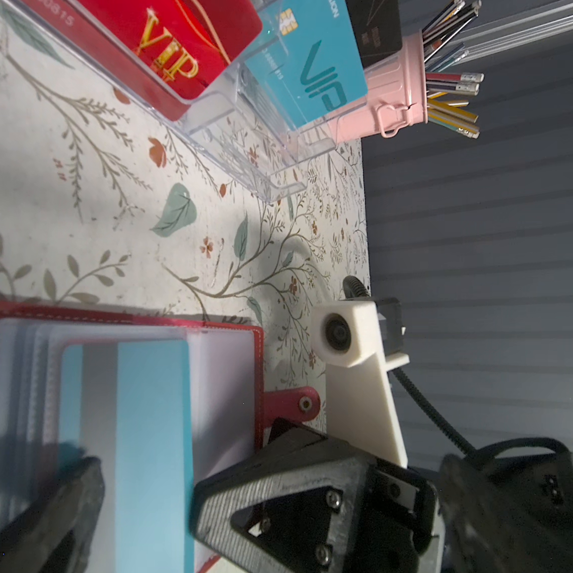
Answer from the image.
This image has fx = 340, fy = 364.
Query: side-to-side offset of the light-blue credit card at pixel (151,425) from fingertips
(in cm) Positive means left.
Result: 4.0
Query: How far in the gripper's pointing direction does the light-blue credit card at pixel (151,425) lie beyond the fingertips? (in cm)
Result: 2.6
